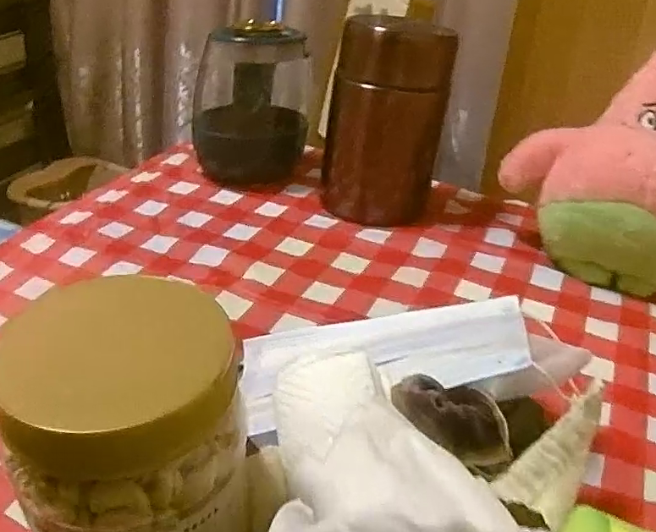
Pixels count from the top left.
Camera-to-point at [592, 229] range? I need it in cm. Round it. 51
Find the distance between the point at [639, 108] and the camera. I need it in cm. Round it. 53
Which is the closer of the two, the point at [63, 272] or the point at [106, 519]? point at [106, 519]
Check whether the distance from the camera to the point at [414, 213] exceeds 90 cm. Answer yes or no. no
